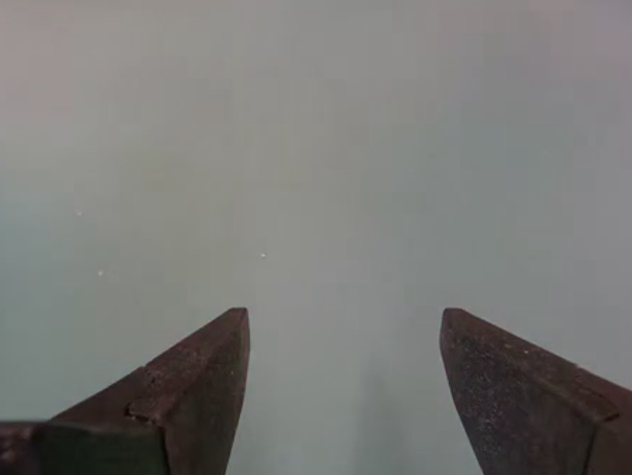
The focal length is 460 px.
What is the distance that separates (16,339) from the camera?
0.135 m

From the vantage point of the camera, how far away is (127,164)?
17.0 centimetres

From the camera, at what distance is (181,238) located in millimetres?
157

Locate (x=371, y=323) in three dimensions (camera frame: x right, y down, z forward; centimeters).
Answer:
(1.8, 2.8, 14.9)

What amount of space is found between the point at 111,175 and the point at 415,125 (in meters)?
0.121

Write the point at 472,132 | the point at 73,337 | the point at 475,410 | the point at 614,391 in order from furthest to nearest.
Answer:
the point at 472,132 → the point at 73,337 → the point at 475,410 → the point at 614,391

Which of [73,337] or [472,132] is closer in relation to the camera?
[73,337]

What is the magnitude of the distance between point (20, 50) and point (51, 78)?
0.074 feet

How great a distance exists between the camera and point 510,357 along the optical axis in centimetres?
7.8

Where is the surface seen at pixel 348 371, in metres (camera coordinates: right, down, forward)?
(0.010, 0.041, 0.140)

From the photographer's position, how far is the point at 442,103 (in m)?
0.201

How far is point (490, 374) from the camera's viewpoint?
0.083 m

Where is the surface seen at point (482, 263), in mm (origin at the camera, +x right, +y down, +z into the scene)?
(59, 9, 164)

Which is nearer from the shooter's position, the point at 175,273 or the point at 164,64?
the point at 175,273

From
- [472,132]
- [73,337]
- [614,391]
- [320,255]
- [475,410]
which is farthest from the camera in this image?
[472,132]

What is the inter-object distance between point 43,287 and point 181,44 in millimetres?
121

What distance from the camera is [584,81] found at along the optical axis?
217 millimetres

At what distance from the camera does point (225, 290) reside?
0.150m

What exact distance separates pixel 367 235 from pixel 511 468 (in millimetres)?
98

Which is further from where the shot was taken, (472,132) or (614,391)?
(472,132)

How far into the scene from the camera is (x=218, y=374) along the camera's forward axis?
8.0 centimetres

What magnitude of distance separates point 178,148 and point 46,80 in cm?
6.6

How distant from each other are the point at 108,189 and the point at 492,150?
0.150 m
